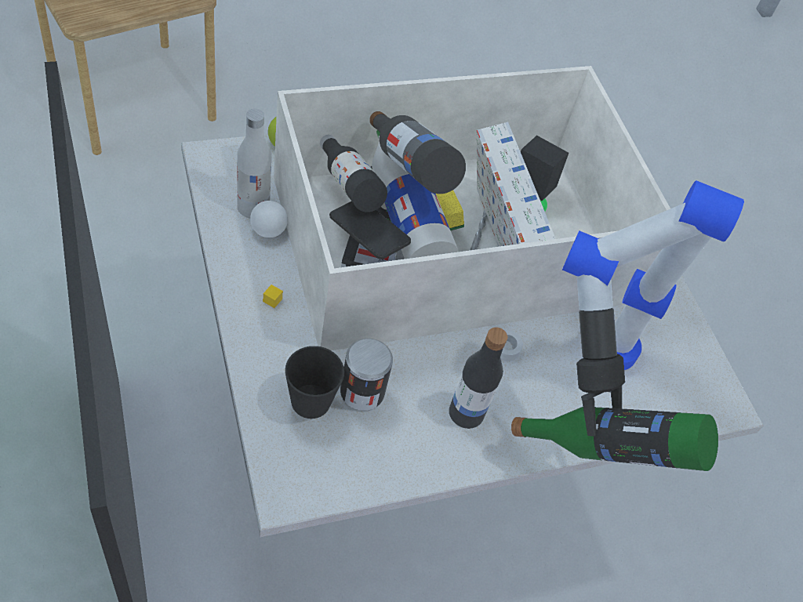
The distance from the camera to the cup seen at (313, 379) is 1.54 meters.
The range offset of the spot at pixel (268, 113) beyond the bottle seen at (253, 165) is 1.47 meters.
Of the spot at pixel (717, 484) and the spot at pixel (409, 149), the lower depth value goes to the spot at pixel (409, 149).
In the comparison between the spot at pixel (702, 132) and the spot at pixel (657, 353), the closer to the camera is the spot at pixel (657, 353).
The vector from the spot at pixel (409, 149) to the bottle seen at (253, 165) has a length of 0.31 meters.
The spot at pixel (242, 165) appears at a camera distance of 1.64 meters.
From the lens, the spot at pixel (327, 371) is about 1.52 meters away.
